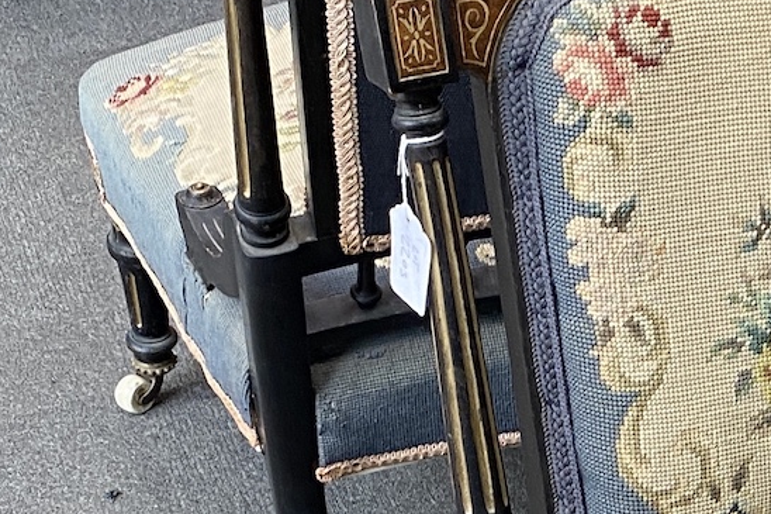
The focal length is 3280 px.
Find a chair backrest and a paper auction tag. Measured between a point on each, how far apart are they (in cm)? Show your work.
Chair backrest: at (767, 158), depth ≈ 153.8 cm
Paper auction tag: at (410, 245), depth ≈ 160.6 cm
Offset across the image ≈ 17.9 cm
Depth offset = 160.6 - 153.8 = 6.8 cm
Straight-line distance = sqrt(offset across the image^2 + depth offset^2) = sqrt(17.9^2 + 6.8^2) = 19.1 cm
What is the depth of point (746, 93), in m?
1.519
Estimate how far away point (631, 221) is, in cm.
151.6
